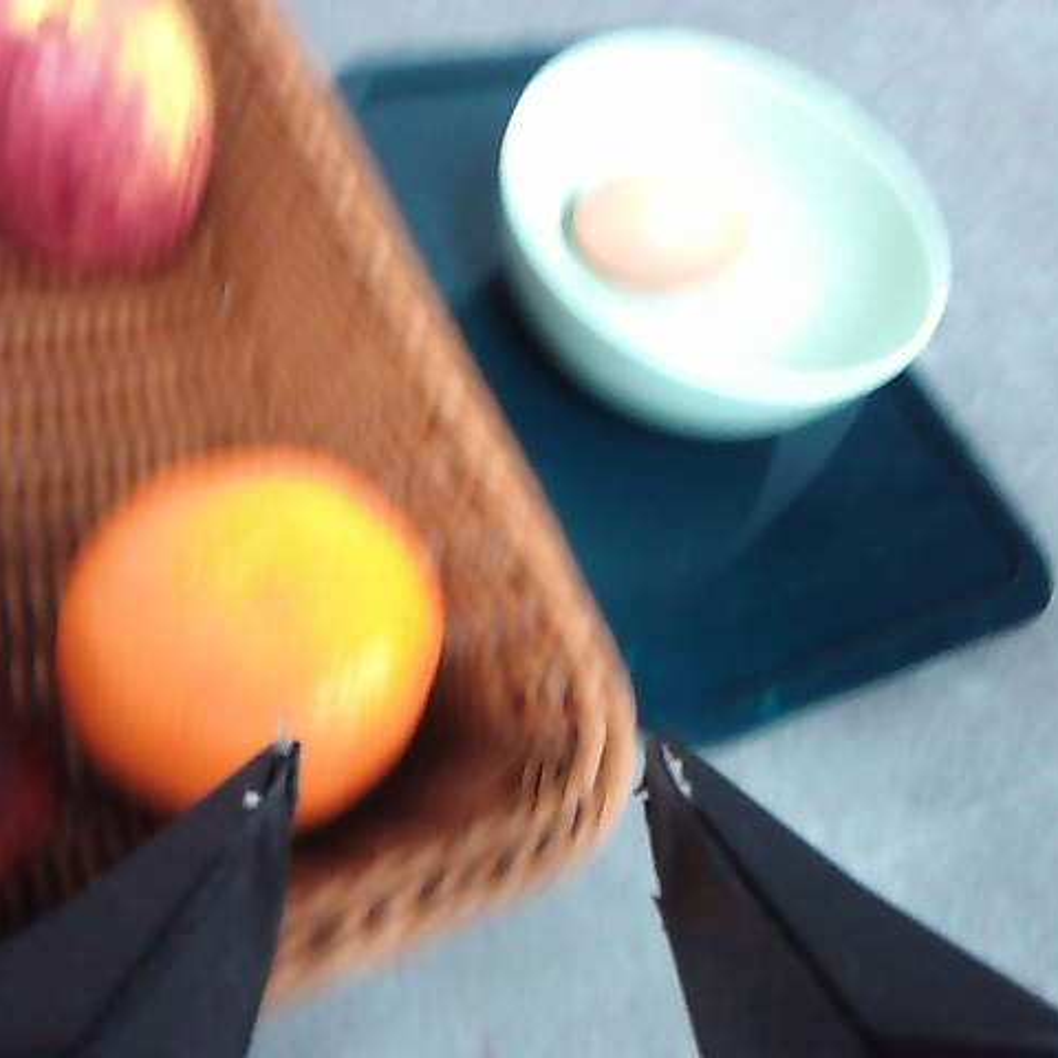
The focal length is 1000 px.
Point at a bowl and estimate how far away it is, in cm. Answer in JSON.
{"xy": [829, 303], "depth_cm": 33.3}
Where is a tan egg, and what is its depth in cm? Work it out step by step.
Location: (653, 230)
Edge pixels: (657, 173), (657, 289)
Size in the image = 289 - 173 = 116 px
Physical size: about 4.1 cm
Distance from the camera = focal length * physical size / size in the image = 1000 * 4.1 / 116 = 35.3 cm
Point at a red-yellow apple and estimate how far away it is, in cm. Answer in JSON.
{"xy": [65, 109], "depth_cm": 23.0}
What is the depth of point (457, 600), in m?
0.228
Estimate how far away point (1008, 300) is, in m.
0.404
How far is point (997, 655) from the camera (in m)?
0.319
